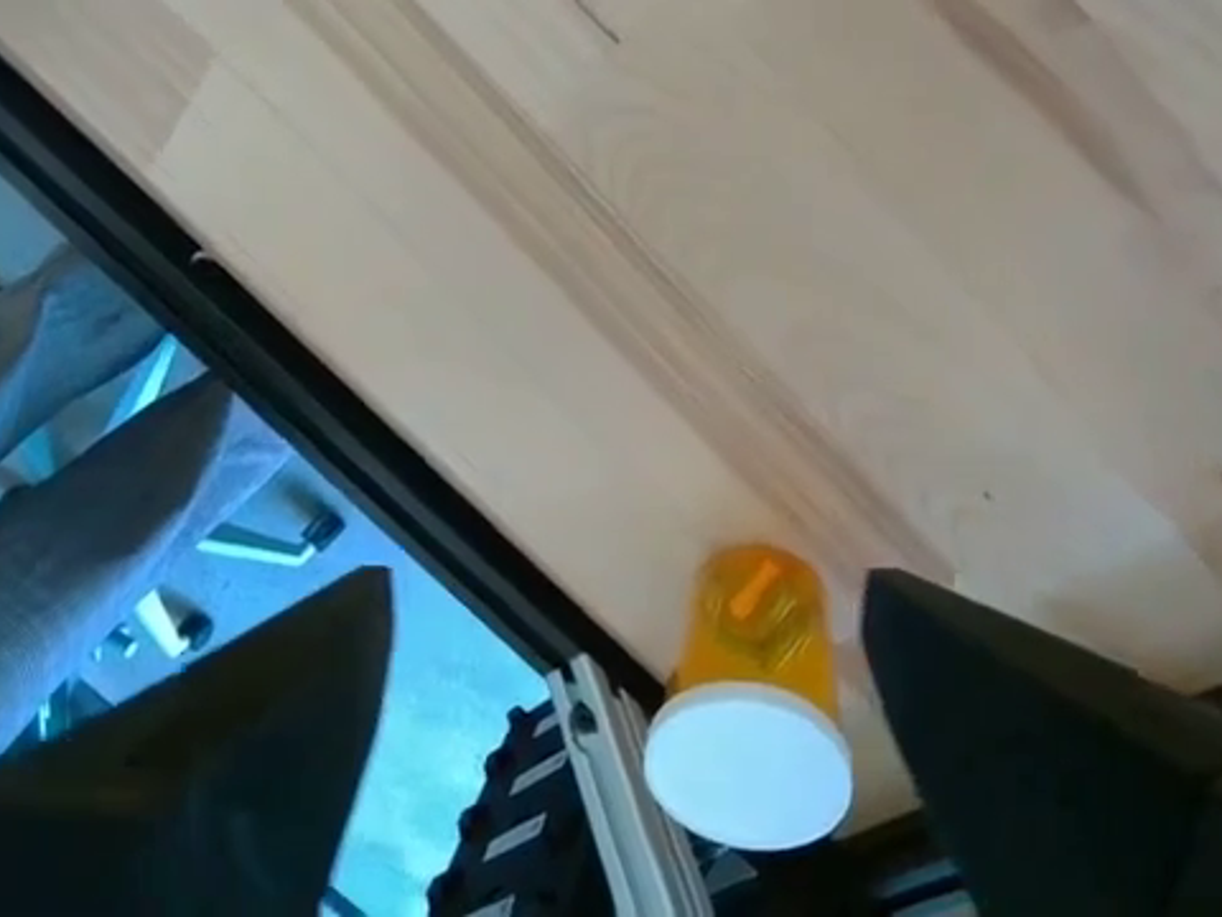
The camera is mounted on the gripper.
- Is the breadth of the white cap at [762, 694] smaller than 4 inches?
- yes
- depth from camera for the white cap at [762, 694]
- 17.1 centimetres.
